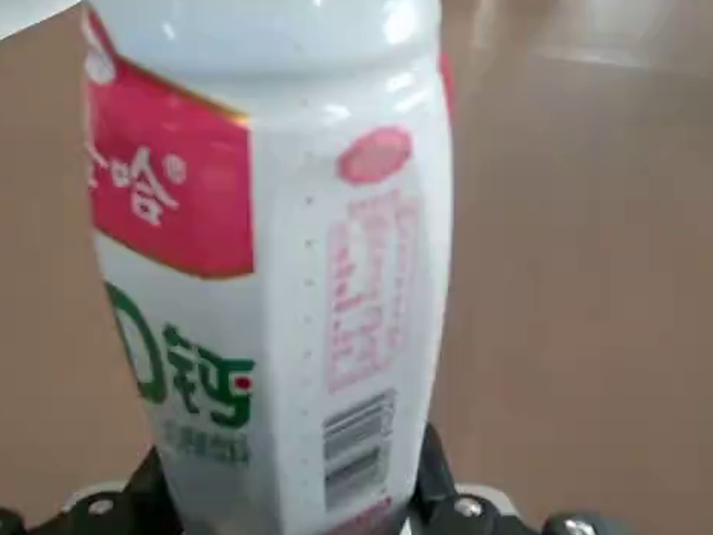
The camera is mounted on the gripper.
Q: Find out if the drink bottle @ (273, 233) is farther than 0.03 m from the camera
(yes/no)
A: yes
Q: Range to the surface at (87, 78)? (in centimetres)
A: About 7.1 cm from the camera.
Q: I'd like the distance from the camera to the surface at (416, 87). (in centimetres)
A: I'd say 7.1 cm.
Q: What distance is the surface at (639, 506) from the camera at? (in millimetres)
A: That's 198 mm.
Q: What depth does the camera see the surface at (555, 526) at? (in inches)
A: Roughly 4.0 in.
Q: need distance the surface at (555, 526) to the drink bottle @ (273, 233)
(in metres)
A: Roughly 0.073 m in a straight line.
